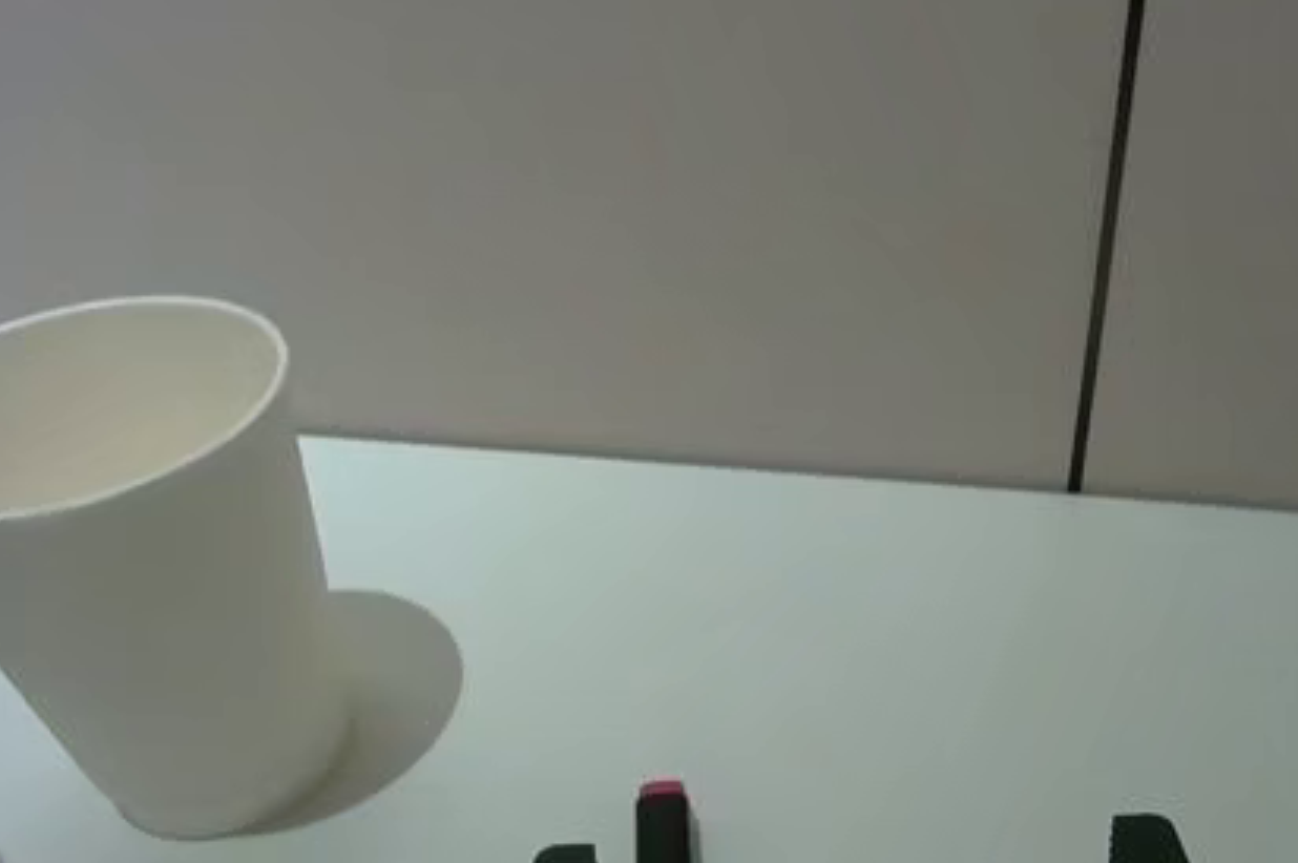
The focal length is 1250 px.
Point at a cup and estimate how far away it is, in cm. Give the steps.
Location: (127, 644)
Opposite edges: (0, 668), (288, 423)
Size in pixels = √((288 − 0)² + (668 − 423)²) = 378 px
Real size ≈ 8.5 cm
Distance from the camera = focal length × real size ÷ size in pixels = 1250 × 8.5 ÷ 378 = 28.1 cm
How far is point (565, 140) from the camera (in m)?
0.376
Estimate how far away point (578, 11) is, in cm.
35.0
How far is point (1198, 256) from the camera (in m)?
0.366
